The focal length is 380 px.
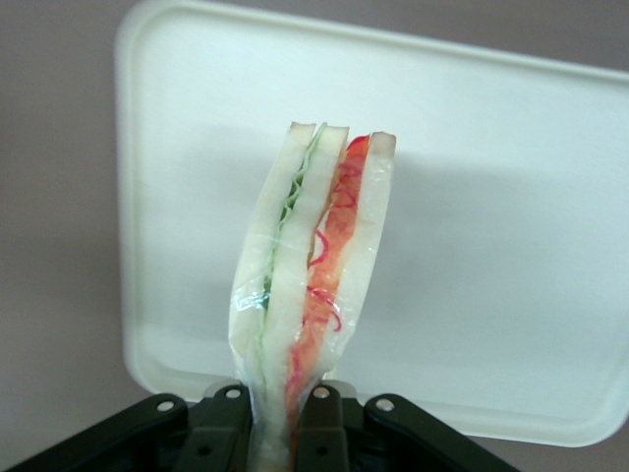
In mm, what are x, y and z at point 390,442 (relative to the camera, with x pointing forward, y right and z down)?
(101, 20, 53)

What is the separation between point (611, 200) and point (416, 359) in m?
0.17

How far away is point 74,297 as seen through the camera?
27.3 cm

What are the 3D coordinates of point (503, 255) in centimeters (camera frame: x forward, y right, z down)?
(25.6, 12.6, 0.9)

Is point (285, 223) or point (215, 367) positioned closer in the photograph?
point (285, 223)

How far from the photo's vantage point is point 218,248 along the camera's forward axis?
0.844ft

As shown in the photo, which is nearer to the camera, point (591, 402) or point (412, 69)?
point (412, 69)

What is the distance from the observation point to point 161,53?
0.710ft

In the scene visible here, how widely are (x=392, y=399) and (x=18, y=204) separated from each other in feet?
0.88

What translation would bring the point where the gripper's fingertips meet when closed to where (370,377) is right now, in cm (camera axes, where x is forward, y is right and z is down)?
(12.8, 5.3, 5.2)

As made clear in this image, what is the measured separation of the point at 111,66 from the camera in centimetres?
22.0

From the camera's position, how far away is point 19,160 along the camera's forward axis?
24.0cm

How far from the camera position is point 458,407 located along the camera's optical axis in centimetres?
30.2

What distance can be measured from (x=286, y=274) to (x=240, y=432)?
53 mm

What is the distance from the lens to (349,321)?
0.13 m

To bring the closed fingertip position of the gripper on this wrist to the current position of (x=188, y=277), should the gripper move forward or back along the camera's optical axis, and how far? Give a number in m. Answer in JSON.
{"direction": "forward", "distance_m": 0.102}

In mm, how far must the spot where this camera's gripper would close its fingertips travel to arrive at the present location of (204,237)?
123

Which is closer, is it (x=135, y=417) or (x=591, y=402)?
(x=135, y=417)

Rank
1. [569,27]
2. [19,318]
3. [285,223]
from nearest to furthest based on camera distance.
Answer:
[285,223]
[569,27]
[19,318]

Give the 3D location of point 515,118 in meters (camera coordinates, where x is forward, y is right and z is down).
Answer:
(0.226, 0.118, -0.073)

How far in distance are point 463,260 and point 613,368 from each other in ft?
0.50

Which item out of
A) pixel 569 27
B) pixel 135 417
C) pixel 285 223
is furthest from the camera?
pixel 569 27

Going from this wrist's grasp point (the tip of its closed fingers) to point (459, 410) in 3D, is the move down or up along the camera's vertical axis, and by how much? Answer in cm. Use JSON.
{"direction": "down", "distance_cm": 8.3}

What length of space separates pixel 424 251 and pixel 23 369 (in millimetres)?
317

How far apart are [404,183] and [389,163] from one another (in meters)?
0.09

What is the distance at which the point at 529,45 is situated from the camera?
21.3cm

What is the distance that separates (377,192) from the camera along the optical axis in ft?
0.48
